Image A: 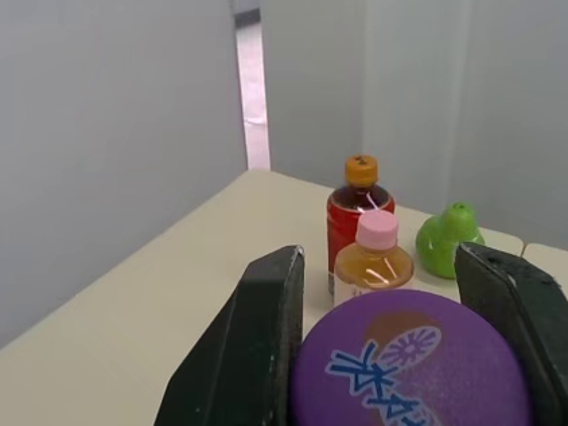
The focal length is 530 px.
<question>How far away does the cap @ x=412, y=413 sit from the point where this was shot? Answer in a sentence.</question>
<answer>The distance between the lens and the cap @ x=412, y=413 is 2.4 inches.</answer>
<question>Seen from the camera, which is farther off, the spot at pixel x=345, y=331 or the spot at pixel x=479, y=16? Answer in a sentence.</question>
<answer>Of the spot at pixel x=345, y=331 and the spot at pixel x=479, y=16, the one with the larger depth is the spot at pixel x=479, y=16.</answer>
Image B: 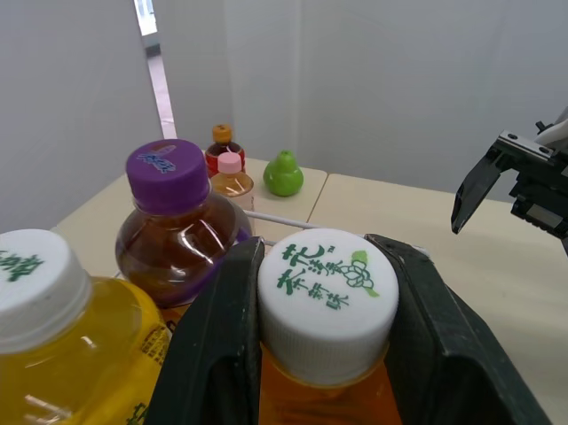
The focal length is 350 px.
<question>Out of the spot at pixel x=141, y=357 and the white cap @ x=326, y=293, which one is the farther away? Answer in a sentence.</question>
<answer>In terms of distance to the camera, between the spot at pixel x=141, y=357 and the white cap @ x=326, y=293 the larger belongs to the spot at pixel x=141, y=357.</answer>
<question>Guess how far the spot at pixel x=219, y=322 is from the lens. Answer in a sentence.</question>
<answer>The spot at pixel x=219, y=322 is at a depth of 2.4 inches.</answer>
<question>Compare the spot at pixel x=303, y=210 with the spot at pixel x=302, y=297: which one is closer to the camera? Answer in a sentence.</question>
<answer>Out of the spot at pixel x=303, y=210 and the spot at pixel x=302, y=297, closest to the camera is the spot at pixel x=302, y=297.</answer>
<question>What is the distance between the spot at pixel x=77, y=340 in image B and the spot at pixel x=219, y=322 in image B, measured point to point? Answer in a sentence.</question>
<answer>Measured in 3D, the distance from the spot at pixel x=77, y=340 in image B to the spot at pixel x=219, y=322 in image B is 2.5 inches.</answer>
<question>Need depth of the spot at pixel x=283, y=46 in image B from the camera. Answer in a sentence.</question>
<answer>Relative to the camera, the spot at pixel x=283, y=46 in image B sits at a depth of 34.6 inches.</answer>
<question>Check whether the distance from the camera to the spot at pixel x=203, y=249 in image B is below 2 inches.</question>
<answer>No.</answer>
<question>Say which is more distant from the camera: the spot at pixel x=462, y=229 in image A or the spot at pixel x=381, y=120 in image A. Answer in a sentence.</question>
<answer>Of the pair the spot at pixel x=462, y=229 in image A and the spot at pixel x=381, y=120 in image A, the one farther out is the spot at pixel x=381, y=120 in image A.</answer>
